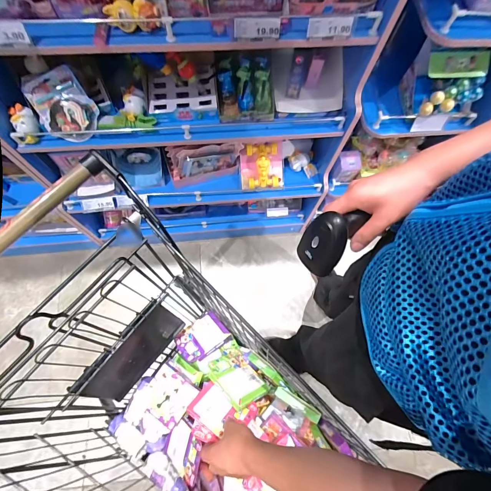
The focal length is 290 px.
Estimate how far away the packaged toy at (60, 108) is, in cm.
70.7
